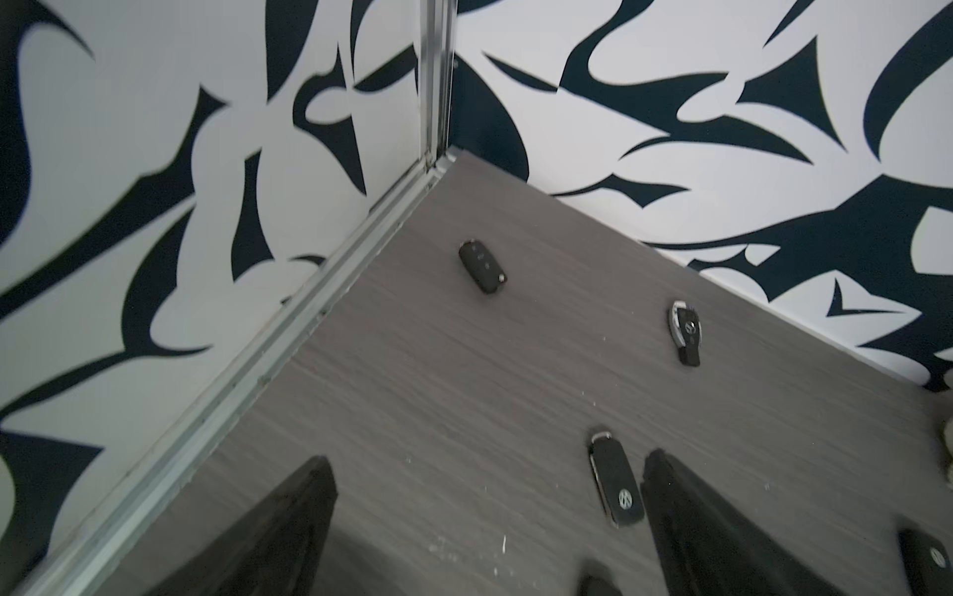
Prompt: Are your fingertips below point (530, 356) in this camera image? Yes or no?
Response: yes

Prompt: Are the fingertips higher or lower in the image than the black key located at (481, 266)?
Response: lower

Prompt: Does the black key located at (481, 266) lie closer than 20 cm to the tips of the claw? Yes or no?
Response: no

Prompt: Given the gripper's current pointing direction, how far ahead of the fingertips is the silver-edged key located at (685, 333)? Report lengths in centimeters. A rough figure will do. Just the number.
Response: 27

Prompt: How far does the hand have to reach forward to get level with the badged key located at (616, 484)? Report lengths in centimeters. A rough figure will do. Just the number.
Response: 13

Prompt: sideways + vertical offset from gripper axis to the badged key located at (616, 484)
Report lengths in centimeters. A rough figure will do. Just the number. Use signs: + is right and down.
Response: (12, 20)

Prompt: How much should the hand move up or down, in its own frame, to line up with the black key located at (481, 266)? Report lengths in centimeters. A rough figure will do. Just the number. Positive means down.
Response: 7

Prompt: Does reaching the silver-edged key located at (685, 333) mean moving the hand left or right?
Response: right

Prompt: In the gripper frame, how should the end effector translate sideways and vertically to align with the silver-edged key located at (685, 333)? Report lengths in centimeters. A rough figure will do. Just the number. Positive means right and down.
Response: (24, 14)

